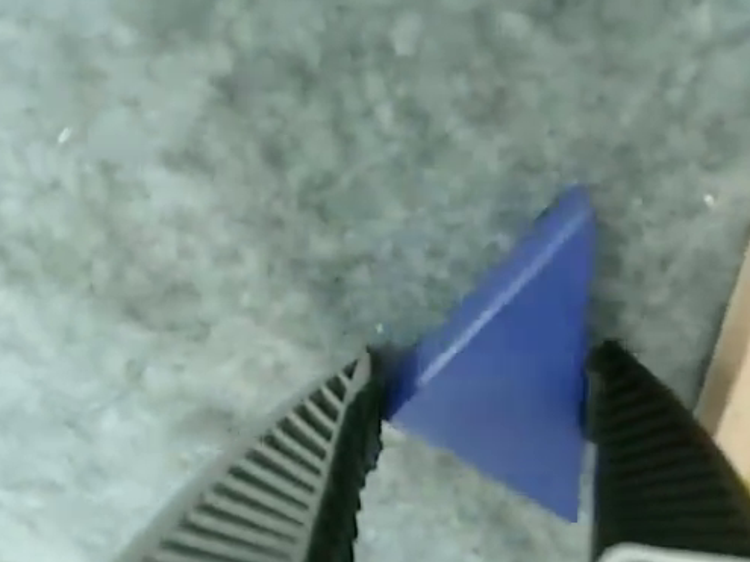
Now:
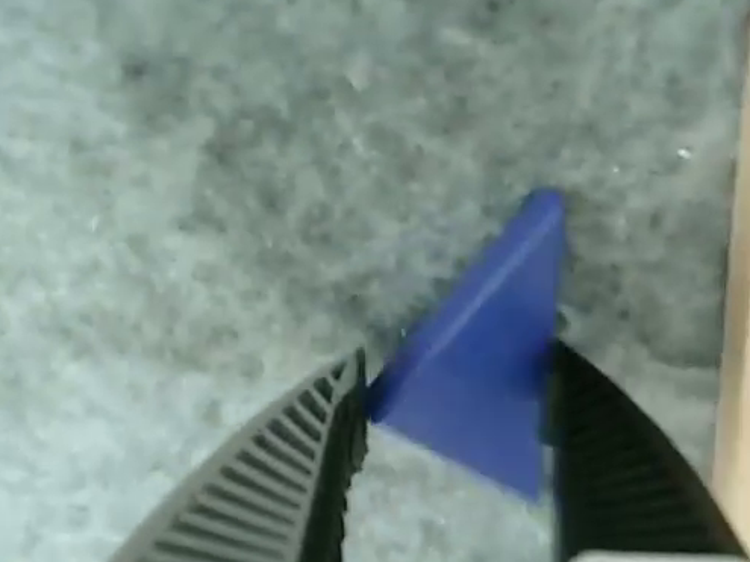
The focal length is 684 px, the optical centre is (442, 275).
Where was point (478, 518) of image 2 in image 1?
[409, 536]
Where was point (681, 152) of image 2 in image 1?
[706, 197]
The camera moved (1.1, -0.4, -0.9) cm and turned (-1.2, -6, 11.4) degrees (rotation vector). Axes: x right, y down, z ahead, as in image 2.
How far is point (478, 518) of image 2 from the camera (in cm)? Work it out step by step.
In image 1: (409, 536)
Lens distortion: small
Corrected for the turn = (409, 536) rotated by (1.2, 6, -11.4) degrees = (531, 515)
Disparity in x = 531 - 478 = 53 px
Pixels from centre = 531 - 442 = 89 px
Depth = (focal length * move right - pixels from centre * move ahead) / disparity = (684 * 1.1 - 89 * (-0.9)) / 53 = (752.4 - (-80.1)) / 53 = 832.5 / 53 = 15.7 cm
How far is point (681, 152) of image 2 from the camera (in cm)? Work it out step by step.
In image 1: (706, 197)
Lens distortion: small
Corrected for the turn = (706, 197) rotated by (1.2, 6, -11.4) degrees = (769, 118)
Disparity in x = 769 - 681 = 88 px
Pixels from centre = 769 - 442 = 327 px
Depth = (focal length * move right - pixels from centre * move ahead) / disparity = (684 * 1.1 - 327 * (-0.9)) / 88 = (752.4 - (-294.3)) / 88 = 1046.7 / 88 = 11.9 cm
